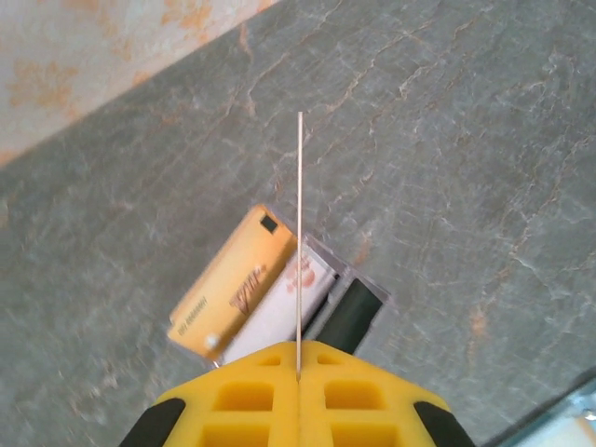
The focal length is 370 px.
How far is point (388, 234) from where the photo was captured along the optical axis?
0.958 ft

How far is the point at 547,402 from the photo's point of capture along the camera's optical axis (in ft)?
0.830

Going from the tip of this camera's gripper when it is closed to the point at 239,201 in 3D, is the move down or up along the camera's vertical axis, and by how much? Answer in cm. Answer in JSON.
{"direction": "up", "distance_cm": 5.4}

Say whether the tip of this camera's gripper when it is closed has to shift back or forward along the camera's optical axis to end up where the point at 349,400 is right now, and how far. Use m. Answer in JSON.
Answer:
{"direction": "back", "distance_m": 0.022}

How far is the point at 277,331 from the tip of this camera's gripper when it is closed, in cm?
13.9

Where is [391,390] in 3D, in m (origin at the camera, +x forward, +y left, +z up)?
(0.066, -0.018, -0.030)

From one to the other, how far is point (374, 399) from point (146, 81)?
35.8 cm

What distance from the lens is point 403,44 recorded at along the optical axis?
13.50 inches

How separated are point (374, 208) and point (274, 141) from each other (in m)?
0.104

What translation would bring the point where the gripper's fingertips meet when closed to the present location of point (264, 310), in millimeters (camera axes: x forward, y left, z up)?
(129, 19, -18)

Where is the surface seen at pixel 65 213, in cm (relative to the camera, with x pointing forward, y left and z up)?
(30.9, 19.4, 0.9)

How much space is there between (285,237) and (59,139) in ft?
0.797

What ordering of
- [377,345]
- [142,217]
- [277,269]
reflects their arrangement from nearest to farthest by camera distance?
[277,269]
[377,345]
[142,217]

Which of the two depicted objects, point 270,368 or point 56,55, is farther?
point 56,55

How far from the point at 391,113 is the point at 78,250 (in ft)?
0.951

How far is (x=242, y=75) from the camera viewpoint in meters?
0.341

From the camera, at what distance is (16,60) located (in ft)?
0.895

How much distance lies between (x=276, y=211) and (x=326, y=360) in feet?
0.736

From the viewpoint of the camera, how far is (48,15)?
0.261m

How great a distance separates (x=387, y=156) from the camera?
0.311 metres

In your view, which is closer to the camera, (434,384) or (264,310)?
(264,310)

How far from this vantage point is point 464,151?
12.18 inches

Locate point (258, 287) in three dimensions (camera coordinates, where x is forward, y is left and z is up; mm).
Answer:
(234, 22, -40)

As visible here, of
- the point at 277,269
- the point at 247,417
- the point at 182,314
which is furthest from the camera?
the point at 277,269

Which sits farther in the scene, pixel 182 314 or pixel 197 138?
pixel 197 138

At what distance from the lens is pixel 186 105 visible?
33.4 cm

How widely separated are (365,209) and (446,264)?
0.248 feet
